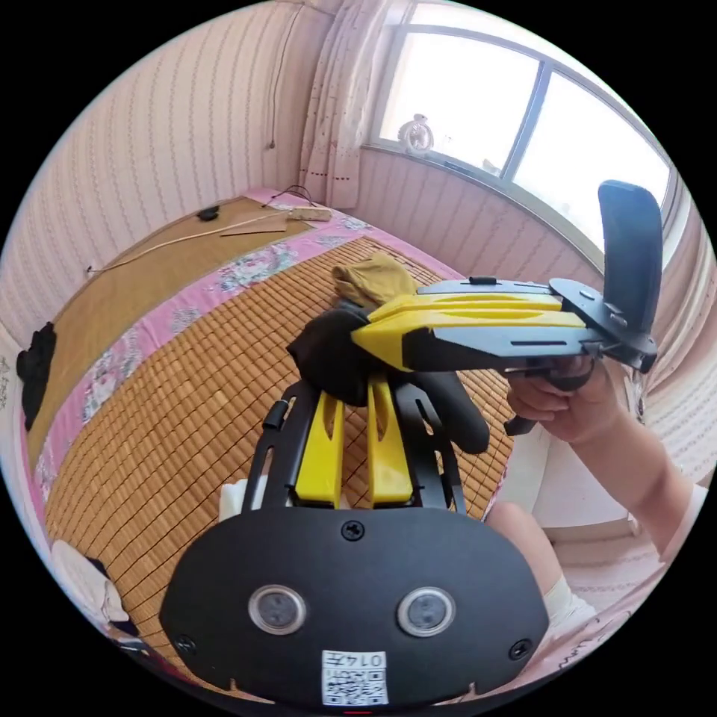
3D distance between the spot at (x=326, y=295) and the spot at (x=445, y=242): 107 centimeters
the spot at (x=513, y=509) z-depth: 31 centimeters
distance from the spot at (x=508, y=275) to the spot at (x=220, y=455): 153 centimeters
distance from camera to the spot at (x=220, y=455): 30 centimeters
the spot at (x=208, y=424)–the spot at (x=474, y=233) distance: 151 centimeters
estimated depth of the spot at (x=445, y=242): 117 centimeters
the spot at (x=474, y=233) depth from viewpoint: 103 centimeters
